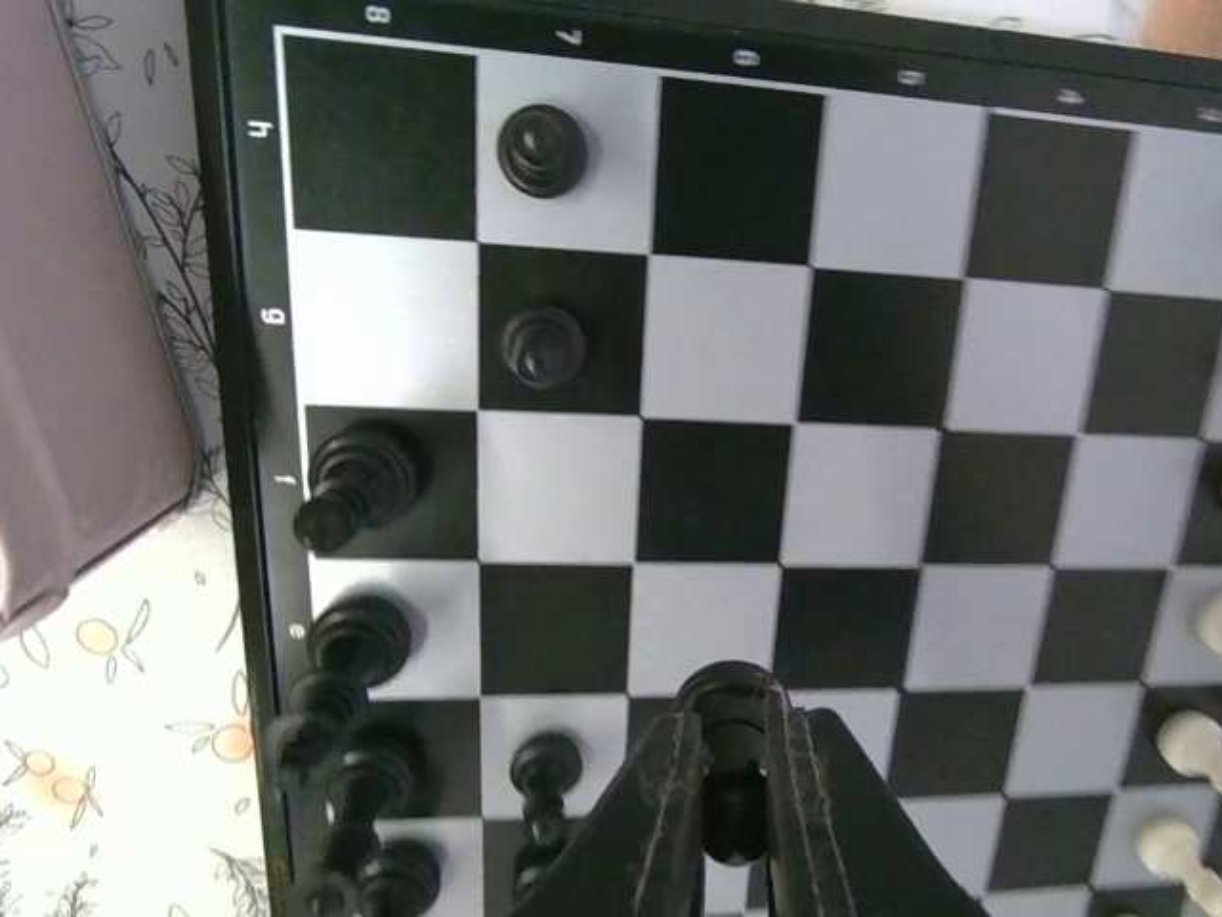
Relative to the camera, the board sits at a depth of sixteen centimetres.
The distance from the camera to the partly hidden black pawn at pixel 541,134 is fourteen centimetres.
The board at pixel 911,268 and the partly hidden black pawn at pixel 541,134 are eight centimetres apart.
